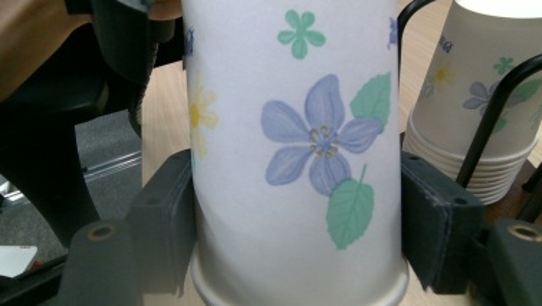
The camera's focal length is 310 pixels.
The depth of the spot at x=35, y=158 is 350 millimetres.
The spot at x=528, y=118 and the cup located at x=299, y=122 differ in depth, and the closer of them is the cup located at x=299, y=122.
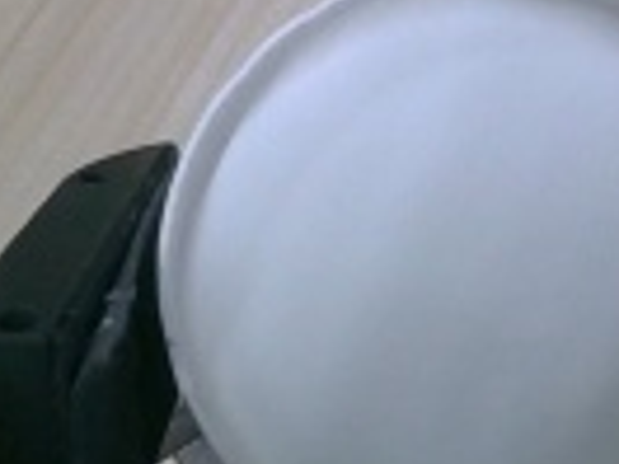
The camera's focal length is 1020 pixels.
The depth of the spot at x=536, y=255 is 79 millimetres.
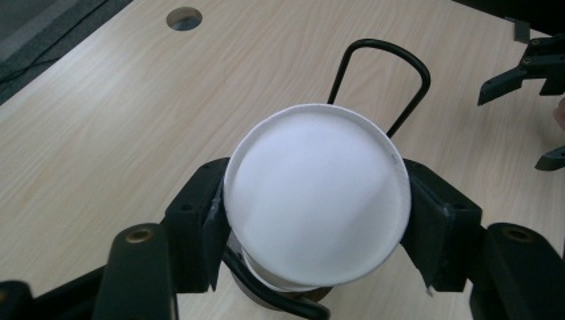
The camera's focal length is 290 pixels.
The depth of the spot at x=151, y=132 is 320 millimetres.
